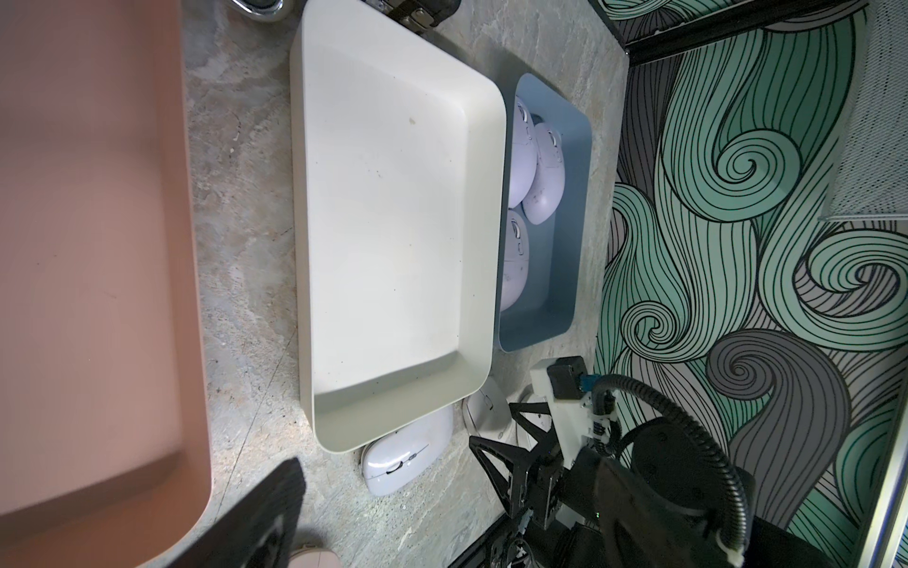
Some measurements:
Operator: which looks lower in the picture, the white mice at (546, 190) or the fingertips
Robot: the fingertips
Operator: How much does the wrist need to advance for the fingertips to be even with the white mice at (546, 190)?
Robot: 325 mm
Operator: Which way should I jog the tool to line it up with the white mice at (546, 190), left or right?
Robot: right
